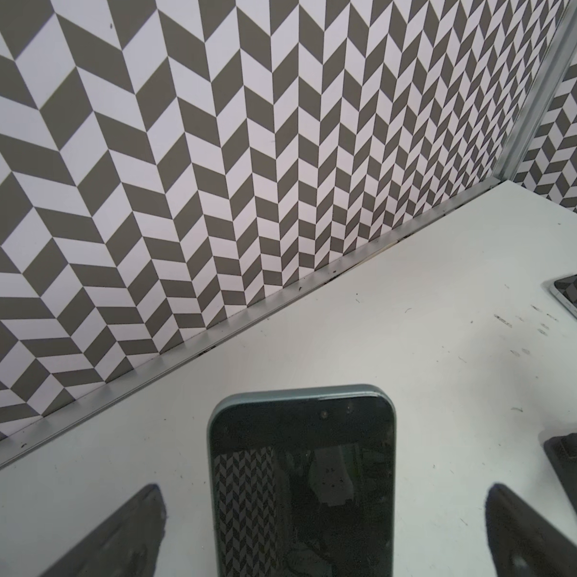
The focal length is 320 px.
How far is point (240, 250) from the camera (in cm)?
31.5
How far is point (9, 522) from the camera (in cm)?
21.9
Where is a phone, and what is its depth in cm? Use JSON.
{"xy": [302, 480], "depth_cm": 13.3}
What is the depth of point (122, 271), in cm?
24.7
